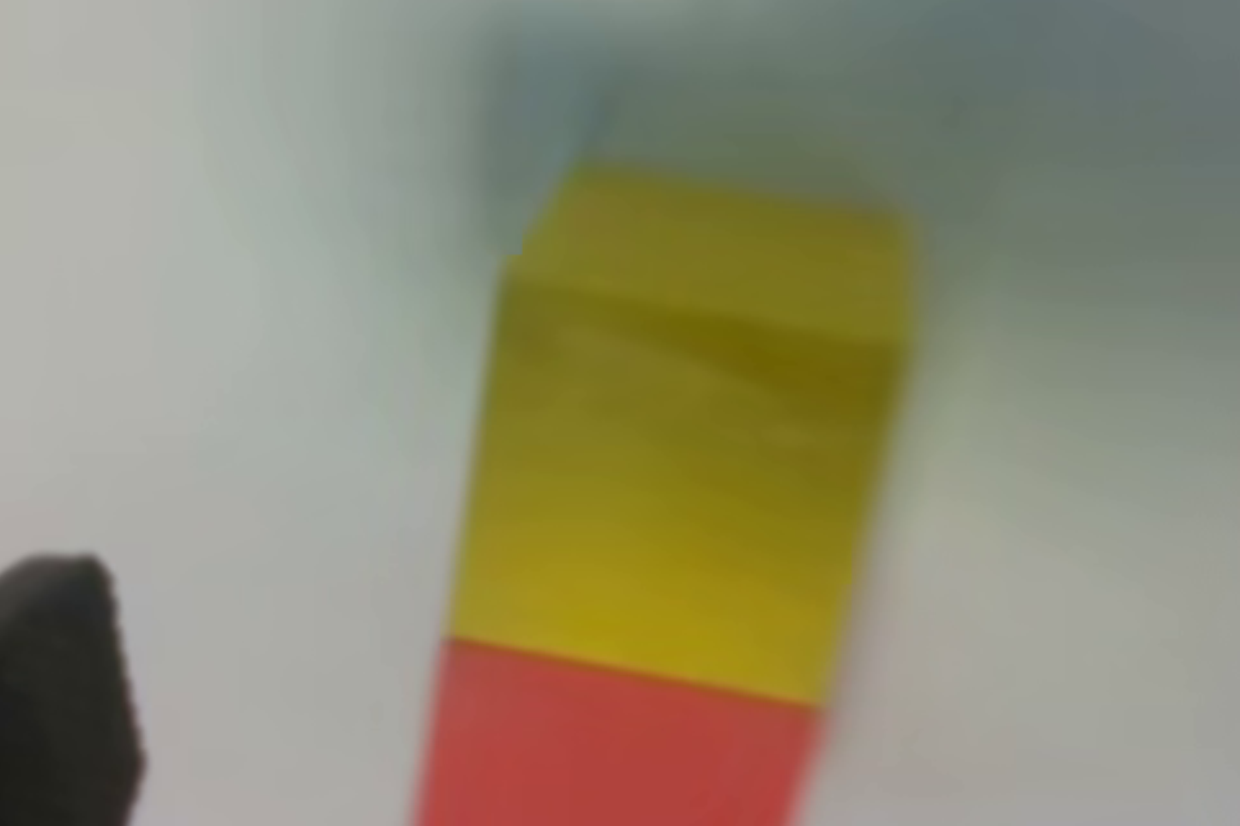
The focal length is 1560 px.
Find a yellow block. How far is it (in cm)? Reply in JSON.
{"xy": [701, 343], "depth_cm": 14.9}
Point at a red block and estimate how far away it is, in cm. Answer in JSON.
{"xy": [541, 742], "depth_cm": 16.3}
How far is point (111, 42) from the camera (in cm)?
18.4
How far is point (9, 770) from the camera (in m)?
0.10
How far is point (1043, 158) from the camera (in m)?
0.18
